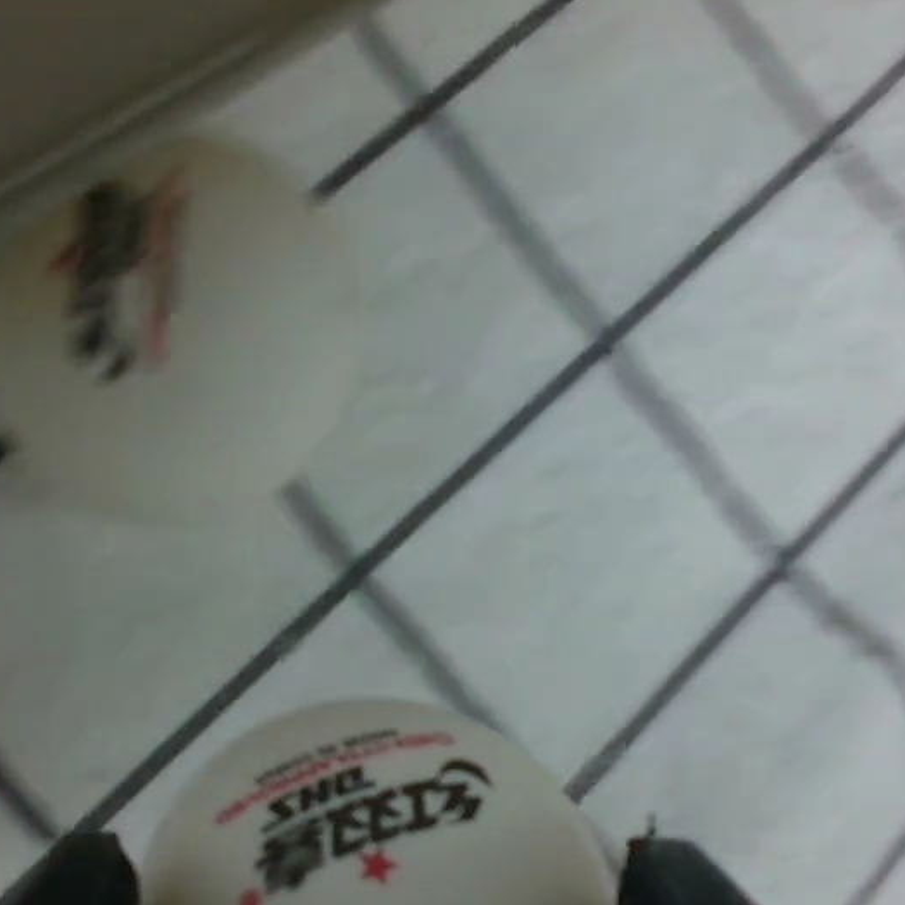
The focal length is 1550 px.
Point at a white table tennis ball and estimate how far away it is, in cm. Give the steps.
Location: (171, 300)
Edge pixels: (9, 432), (347, 248)
Apparent size = sqrt((347 - 9)^2 + (432 - 248)^2) = 385 px
Physical size ≈ 4.1 cm
Depth = focal length * physical size / apparent size = 1550 * 4.1 / 385 = 16.5 cm
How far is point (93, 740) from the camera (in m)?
0.18
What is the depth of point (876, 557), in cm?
21.9
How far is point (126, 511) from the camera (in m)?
0.17
